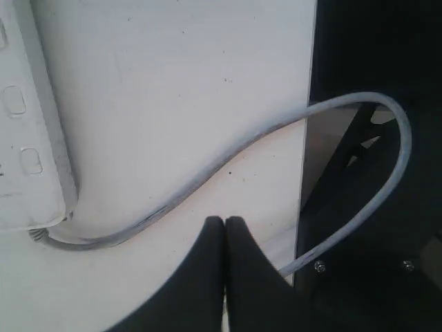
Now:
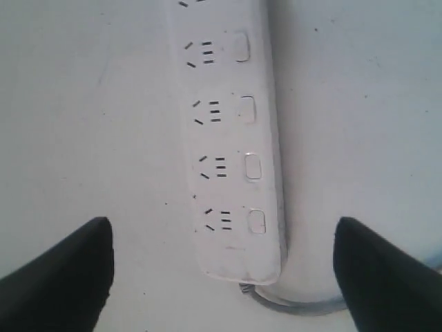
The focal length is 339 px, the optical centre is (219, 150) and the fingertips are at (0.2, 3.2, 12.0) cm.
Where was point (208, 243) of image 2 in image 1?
out of view
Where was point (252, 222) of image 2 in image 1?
[25, 162]
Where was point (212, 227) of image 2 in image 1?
out of view
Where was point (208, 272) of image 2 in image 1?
out of view
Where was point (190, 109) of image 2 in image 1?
out of view
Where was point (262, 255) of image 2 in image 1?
[43, 195]
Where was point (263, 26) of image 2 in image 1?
out of view
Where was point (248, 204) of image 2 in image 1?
[18, 143]
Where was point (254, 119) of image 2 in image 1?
[4, 44]
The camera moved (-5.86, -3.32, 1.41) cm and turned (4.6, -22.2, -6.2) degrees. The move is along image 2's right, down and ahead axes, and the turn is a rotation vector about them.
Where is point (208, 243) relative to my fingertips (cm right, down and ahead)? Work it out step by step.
In image 1: out of view, so can't triangulate
Depth ≈ 26.4 cm
Right of the camera = (x − centre x) × depth ÷ focal length = (208 − 219) × 26.4 ÷ 339 = -0.9 cm
Down from the camera = (y − centre y) × depth ÷ focal length = (243 − 150) × 26.4 ÷ 339 = 7.2 cm
Offset = (right, down, depth) − fingertips = (-0.9, 7.2, 26.4) − (0.2, 3.2, 12.0) = (-1.1, 4.0, 14.4) cm
Between the fingers? no
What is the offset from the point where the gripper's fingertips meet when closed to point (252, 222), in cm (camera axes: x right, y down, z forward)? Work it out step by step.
In image 1: (25, 162)
Lens distortion: small
With the camera's turn undone = (25, 162) rotated by (-4.6, 22.2, 6.2) degrees = (172, 175)
Parallax in x = 172 − 252 = -80 px
Pixels from centre = 172 − 219 = -47 px
Depth = (focal length × move right − pixels from centre × move ahead) ÷ parallax = (339 × (-5.86) − (-47) × 1.41) ÷ (-80) = (-1986.54 − (-66.27)) ÷ (-80) = -1920.27 ÷ (-80) = 24.0 cm
Right of the camera = (x − centre x) × depth ÷ focal length = (252 − 219) × 24.0 ÷ 339 = 2.3 cm
Down from the camera = (y − centre y) × depth ÷ focal length = (222 − 150) × 24.0 ÷ 339 = 5.1 cm
Offset = (right, down, depth) − fingertips = (2.3, 5.1, 24.0) − (0.2, 3.2, 12.0) = (2.1, 1.9, 12.0) cm
Between the fingers? no
